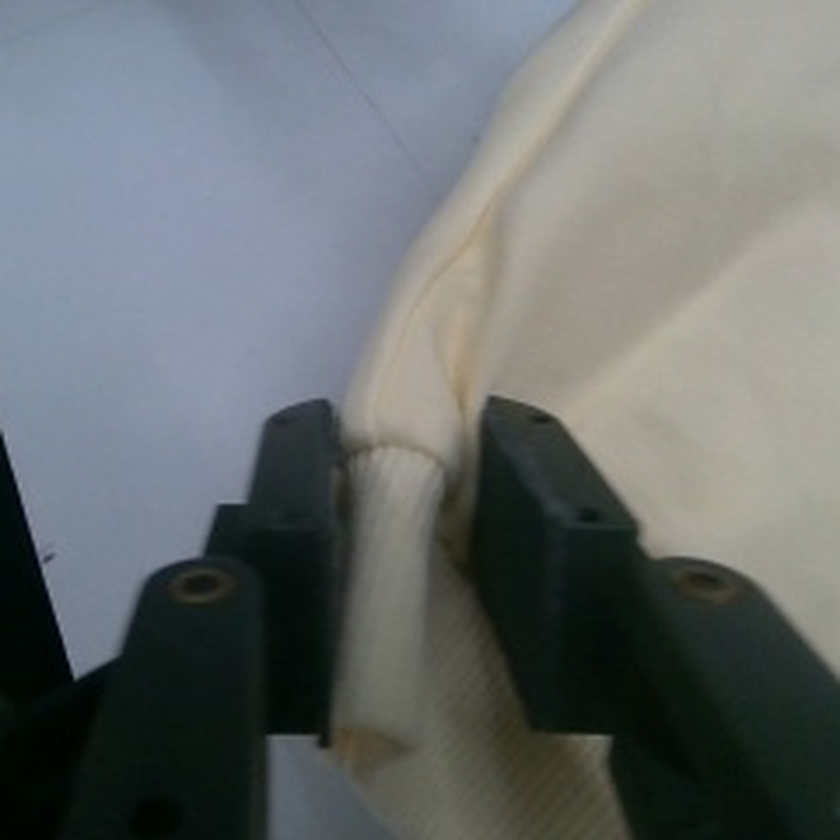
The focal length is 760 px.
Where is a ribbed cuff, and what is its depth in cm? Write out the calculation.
Pixel: (393, 474)
Edges: (379, 762), (399, 448)
Span in pixels = √((399 − 379)² + (762 − 448)²) = 315 px
Real span ≈ 3.4 cm
Depth = focal length × real span / span in pixels = 760 × 3.4 / 315 = 8.2 cm
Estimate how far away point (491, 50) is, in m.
0.195
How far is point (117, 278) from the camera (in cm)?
17.7
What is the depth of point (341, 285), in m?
0.170
